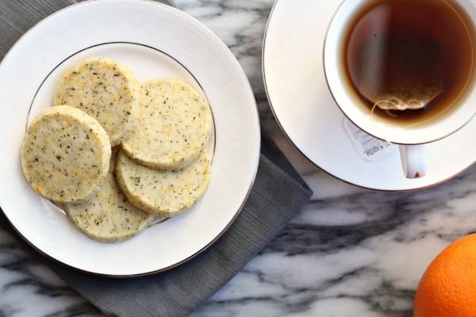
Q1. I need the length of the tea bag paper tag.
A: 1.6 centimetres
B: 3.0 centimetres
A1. B

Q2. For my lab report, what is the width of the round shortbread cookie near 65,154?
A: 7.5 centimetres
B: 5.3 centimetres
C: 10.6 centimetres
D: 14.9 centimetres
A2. B

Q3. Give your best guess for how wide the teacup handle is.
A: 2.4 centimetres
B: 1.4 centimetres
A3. B

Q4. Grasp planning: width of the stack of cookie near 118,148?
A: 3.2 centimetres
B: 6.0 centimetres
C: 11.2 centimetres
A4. C

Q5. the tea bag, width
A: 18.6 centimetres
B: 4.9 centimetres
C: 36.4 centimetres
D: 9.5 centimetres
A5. B

